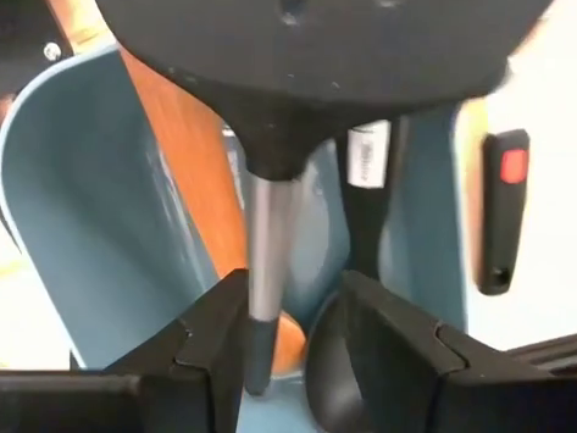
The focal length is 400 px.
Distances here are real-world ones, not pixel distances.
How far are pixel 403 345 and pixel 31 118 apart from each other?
143mm

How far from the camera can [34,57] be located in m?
0.209

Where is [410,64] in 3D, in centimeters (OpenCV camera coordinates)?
(1.9, -2.4, 6.2)

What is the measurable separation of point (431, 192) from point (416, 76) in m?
0.161

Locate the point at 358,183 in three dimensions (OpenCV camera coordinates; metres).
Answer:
(0.027, -0.013, 0.156)

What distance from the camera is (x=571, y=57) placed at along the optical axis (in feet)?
0.811

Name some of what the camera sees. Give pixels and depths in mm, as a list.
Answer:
- tub-leaning turner (327,45): 61 mm

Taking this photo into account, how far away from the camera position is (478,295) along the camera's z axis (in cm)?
30.6

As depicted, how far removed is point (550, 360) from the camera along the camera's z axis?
32.5 cm

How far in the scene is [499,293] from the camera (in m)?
0.288

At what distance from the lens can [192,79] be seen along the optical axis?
64 millimetres

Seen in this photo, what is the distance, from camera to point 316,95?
2.50 inches

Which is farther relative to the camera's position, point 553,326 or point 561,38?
point 553,326

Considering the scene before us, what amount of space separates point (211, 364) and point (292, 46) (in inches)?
1.99

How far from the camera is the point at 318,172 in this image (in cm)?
26.3

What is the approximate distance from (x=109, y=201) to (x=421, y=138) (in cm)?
16.7

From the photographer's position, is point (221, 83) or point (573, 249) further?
point (573, 249)

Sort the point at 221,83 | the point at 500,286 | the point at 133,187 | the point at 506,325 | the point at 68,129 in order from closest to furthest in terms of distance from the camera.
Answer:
1. the point at 221,83
2. the point at 68,129
3. the point at 133,187
4. the point at 500,286
5. the point at 506,325
